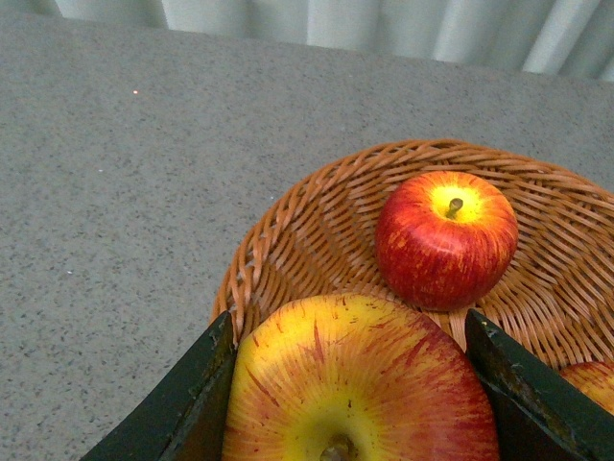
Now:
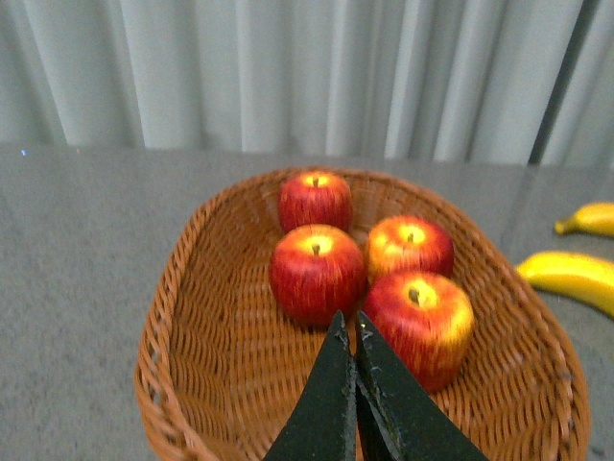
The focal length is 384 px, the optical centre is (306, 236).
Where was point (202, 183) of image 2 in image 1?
[248, 109]
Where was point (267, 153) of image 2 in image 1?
[343, 46]
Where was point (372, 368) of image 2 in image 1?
on the gripper
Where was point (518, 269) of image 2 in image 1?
out of view
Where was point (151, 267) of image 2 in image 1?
[169, 294]
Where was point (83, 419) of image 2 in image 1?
out of view
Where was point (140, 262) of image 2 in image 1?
[154, 280]
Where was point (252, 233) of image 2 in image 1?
[327, 260]
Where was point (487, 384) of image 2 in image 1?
out of view
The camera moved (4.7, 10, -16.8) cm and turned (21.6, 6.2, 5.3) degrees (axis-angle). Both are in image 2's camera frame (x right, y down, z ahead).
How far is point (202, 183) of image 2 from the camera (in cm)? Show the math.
In image 1: (248, 109)
Lens distortion: small
Without the rotation = (248, 109) rotated by (-21.6, -6.2, -5.3) degrees = (203, 265)
Parallax in y = 265 - 183 = 82 px
Pixels from centre = 265 - 236 = 29 px
Depth = (focal length * move down - pixels from centre * move ahead) / parallax = (384 * 10 - 29 * (-16.8)) / 82 = (3840 - (-487.2)) / 82 = 4327.2 / 82 = 52.8 cm
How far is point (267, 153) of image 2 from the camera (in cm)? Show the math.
In image 1: (343, 46)
Lens distortion: small
Without the rotation = (343, 46) rotated by (-21.6, -6.2, -5.3) degrees = (290, 204)
Parallax in y = 204 - 153 = 51 px
Pixels from centre = 204 - 236 = -32 px
Depth = (focal length * move down - pixels from centre * move ahead) / parallax = (384 * 10 - (-32) * (-16.8)) / 51 = (3840 - 537.6) / 51 = 3302.4 / 51 = 64.8 cm
